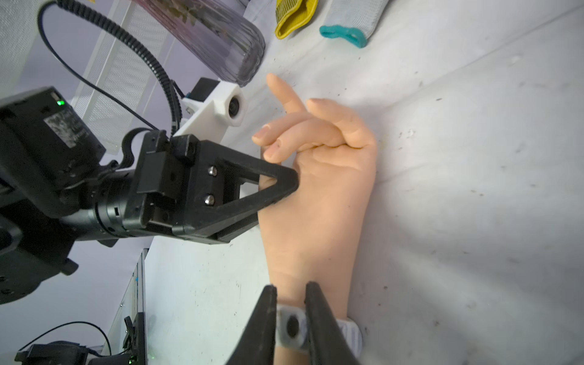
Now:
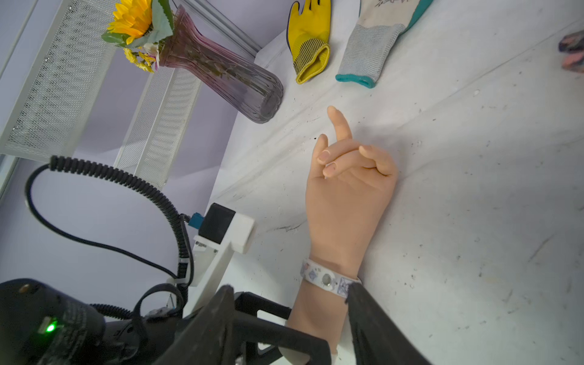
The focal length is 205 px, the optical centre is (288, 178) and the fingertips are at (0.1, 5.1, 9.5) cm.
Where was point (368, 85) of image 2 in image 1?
[358, 43]
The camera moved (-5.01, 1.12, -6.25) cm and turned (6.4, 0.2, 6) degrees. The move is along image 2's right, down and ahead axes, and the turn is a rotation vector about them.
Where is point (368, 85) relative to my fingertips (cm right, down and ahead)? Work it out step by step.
Same point in image 1: (358, 43)
Lens distortion: small
Corrected for the turn = (358, 43) rotated by (-6.4, -0.2, -6) degrees = (340, 68)
Disparity in x = 340 - 368 = -28 px
Pixels from centre = 340 - 288 = 52 px
Depth = (focal length * move right - pixels from centre * move ahead) / disparity = (205 * (-5.01) - 52 * (-6.25)) / (-28) = (-1027.05 - (-325)) / (-28) = -702.05 / (-28) = 25.1 cm
Right of the camera ~ 9.9 cm
Down from the camera ~ -10.6 cm
Offset = (right, down, depth) - fingertips = (9.9, -10.6, 25.1) - (0.1, 5.1, 9.5) = (9.8, -15.7, 15.6) cm
Is that point where the fingertips would close? no
